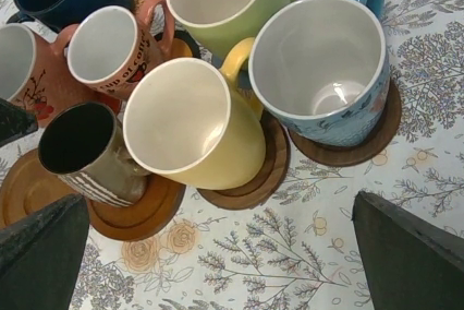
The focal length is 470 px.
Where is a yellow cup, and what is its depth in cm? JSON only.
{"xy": [193, 130], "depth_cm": 38.4}
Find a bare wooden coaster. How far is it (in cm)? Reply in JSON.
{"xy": [33, 187], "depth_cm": 48.2}
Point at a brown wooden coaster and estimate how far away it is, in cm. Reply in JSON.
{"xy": [334, 156], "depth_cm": 36.4}
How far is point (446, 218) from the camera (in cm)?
32.7
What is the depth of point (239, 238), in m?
0.385
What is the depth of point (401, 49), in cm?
37.3
